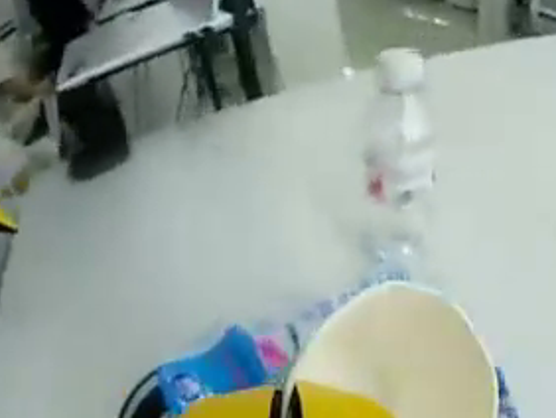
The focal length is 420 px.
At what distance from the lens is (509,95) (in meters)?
0.566

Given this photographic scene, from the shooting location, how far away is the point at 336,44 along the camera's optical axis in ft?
6.802

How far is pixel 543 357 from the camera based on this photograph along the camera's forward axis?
0.254 meters

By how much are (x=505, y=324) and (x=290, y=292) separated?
0.597 ft

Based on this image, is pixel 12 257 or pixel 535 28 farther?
pixel 535 28

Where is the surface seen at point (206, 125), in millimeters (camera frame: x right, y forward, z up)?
(-111, 628, 129)

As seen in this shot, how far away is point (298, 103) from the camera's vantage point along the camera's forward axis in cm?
63.3

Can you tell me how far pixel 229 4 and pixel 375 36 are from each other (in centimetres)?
288.3

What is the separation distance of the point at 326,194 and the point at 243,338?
23.9 centimetres

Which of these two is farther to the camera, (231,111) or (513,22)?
(513,22)

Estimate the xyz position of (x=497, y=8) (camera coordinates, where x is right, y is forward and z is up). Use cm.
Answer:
(190.6, 293.4, 171.5)

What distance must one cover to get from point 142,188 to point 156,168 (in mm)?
46

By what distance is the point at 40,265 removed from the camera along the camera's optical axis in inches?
16.75

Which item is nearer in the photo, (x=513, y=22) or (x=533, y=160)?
(x=533, y=160)

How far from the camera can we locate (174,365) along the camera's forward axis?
24.8 centimetres

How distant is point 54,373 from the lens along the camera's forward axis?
30.9 centimetres

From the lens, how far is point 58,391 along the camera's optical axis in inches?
11.62

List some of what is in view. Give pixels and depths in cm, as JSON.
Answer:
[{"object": "paper cup", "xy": [401, 373], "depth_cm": 12.4}, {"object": "bottle", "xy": [397, 154], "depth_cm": 28.8}]
